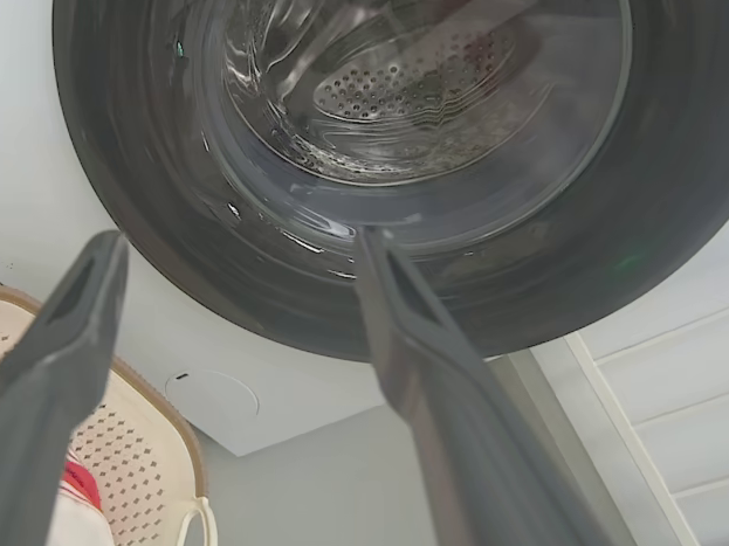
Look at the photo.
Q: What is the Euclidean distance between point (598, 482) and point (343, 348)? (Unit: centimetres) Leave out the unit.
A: 167.2
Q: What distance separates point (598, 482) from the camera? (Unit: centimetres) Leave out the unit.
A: 195.0
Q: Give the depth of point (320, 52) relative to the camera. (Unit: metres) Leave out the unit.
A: 0.455
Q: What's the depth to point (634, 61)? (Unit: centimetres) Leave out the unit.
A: 40.2
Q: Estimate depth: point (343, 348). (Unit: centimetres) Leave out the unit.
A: 54.3
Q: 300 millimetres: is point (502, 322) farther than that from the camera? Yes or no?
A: Yes
